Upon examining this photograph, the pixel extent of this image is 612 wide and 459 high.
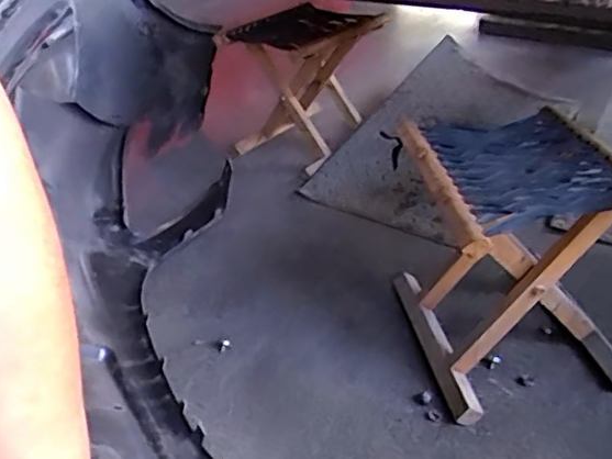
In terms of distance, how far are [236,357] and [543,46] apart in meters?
1.756

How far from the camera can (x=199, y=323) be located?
1.103m

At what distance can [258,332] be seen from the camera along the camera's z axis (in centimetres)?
107.8

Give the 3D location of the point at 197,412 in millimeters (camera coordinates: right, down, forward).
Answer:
(-158, 265, 919)

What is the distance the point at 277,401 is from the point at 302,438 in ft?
0.274

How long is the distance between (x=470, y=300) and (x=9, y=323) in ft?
3.032

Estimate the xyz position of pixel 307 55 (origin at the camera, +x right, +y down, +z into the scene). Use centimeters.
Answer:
(0.2, -38.2, 138.8)

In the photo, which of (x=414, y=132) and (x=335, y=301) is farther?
(x=335, y=301)

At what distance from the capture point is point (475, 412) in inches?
34.06

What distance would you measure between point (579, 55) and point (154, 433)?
195.8cm

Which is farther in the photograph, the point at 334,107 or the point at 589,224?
the point at 334,107

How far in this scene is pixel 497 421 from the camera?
871mm

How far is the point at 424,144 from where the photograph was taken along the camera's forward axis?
0.912m

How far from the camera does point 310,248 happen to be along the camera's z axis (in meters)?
1.273

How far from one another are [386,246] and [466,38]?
1.402 metres

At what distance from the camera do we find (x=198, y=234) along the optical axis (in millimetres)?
1287

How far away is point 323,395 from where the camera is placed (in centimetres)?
93.7

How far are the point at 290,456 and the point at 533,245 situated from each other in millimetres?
625

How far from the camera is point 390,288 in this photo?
3.706 feet

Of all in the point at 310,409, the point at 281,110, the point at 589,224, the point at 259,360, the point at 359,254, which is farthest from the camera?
the point at 281,110

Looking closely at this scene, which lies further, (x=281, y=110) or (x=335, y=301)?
(x=281, y=110)

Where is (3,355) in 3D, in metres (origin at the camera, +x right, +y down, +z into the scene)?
(-0.126, 0.053, 0.266)

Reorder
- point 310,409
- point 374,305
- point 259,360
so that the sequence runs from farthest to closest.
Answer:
point 374,305 → point 259,360 → point 310,409
